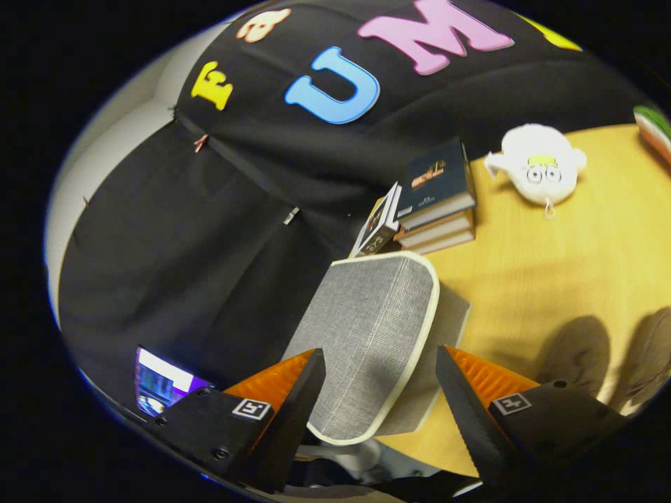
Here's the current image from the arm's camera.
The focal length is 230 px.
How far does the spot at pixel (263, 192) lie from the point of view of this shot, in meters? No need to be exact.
I'd estimate 1.08 meters.
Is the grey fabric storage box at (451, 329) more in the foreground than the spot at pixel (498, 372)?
no
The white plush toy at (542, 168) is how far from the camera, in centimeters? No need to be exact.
The camera is 22 centimeters from the white plush toy at (542, 168).
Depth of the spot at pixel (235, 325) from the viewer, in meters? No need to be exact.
It's roughly 0.92 meters from the lens.
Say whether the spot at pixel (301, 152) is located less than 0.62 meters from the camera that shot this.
no
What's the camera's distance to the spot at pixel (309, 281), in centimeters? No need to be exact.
Roughly 109 centimeters from the viewpoint.
